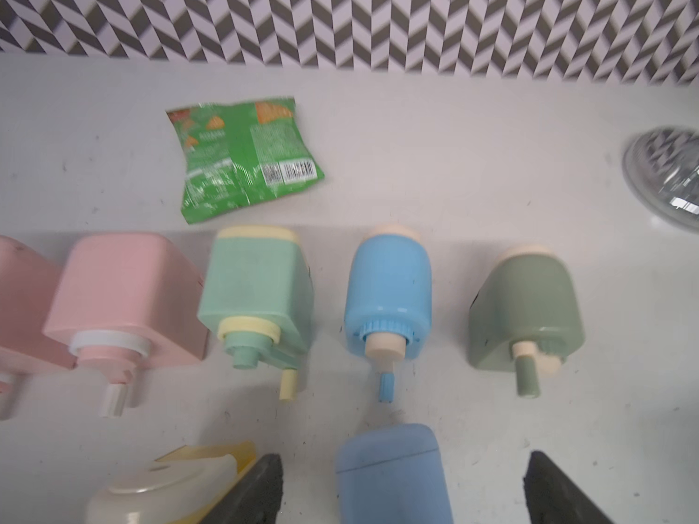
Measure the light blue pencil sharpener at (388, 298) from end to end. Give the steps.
Actual size ≈ 11.7 cm
Endpoints: (384, 401), (392, 224)
Size in pixels = √((392 − 384)² + (401 − 224)²) = 177 px
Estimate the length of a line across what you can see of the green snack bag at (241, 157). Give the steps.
Actual size ≈ 10.3 cm
Endpoints: (225, 105), (255, 203)
Size in pixels = √((255 − 225)² + (203 − 105)²) = 102 px
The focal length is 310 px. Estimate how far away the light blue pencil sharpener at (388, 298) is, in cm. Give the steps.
Depth = focal length × actual size / size in pixels = 310 × 11.7 / 177 = 20.5 cm
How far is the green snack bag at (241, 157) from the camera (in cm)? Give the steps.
Depth = focal length × actual size / size in pixels = 310 × 10.3 / 102 = 31.3 cm
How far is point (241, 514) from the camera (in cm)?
7.1
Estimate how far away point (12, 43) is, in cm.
39.5
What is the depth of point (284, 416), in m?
0.229
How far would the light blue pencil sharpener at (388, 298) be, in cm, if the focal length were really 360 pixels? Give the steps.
Depth = focal length × actual size / size in pixels = 360 × 11.7 / 177 = 23.8 cm
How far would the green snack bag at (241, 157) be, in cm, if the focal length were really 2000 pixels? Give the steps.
Depth = focal length × actual size / size in pixels = 2000 × 10.3 / 102 = 202.0 cm
